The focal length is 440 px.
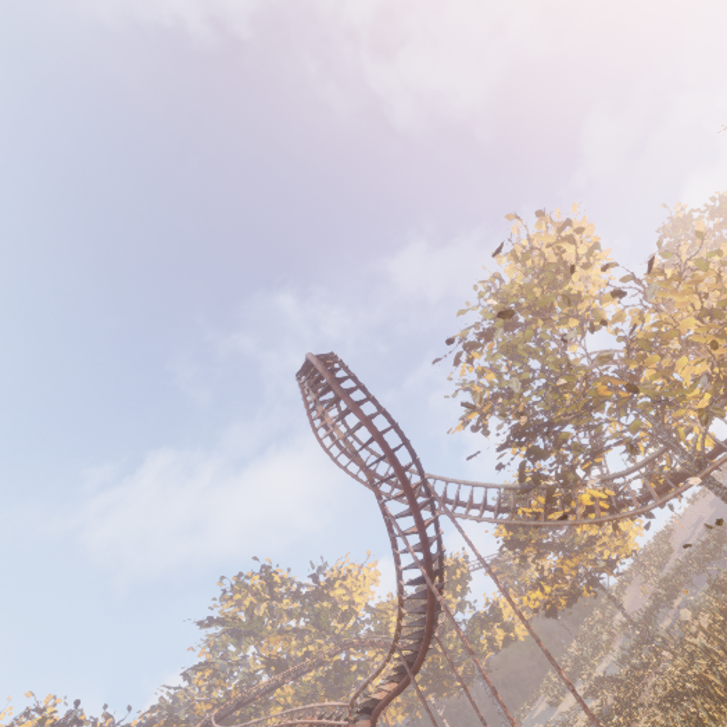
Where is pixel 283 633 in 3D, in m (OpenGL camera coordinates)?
(-11.81, -39.89, -65.27)

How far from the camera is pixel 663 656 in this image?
32001 millimetres

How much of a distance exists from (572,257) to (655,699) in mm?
27556

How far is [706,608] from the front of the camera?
100ft

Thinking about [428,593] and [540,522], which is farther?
[540,522]

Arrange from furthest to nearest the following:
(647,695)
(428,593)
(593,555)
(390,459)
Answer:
(593,555) > (647,695) > (428,593) > (390,459)

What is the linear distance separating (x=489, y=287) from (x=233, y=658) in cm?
7154

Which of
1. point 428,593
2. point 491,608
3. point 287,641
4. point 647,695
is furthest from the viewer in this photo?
point 287,641

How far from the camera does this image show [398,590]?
63.9ft

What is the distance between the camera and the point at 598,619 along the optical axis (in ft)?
184

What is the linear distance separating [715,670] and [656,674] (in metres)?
12.6

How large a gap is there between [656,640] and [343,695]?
42.1m

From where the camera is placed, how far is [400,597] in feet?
64.5

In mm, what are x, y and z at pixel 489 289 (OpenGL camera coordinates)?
(7126, 4193, -25242)

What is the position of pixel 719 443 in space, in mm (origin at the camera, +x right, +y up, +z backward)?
(15932, -3596, -19775)

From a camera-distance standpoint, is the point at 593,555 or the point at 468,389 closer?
the point at 468,389

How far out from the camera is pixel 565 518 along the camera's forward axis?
10.0m

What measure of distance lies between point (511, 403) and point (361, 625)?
201ft

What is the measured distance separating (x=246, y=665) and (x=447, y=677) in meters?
33.5

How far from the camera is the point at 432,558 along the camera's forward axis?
19.0 metres

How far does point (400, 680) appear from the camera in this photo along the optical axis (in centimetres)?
2181

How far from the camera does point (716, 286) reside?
1679cm

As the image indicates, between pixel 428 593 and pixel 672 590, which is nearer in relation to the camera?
pixel 428 593
